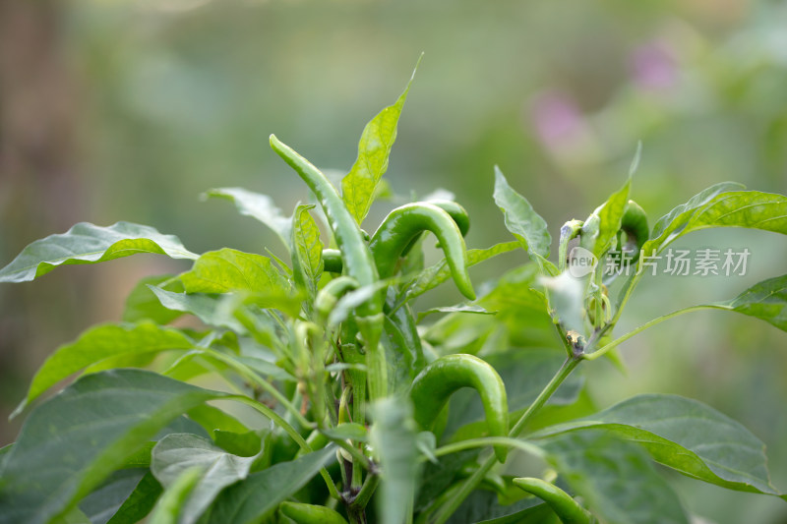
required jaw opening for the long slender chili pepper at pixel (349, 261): 1.2 cm
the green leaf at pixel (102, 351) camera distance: 38.8 cm
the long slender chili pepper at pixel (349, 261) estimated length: 11.1 cm
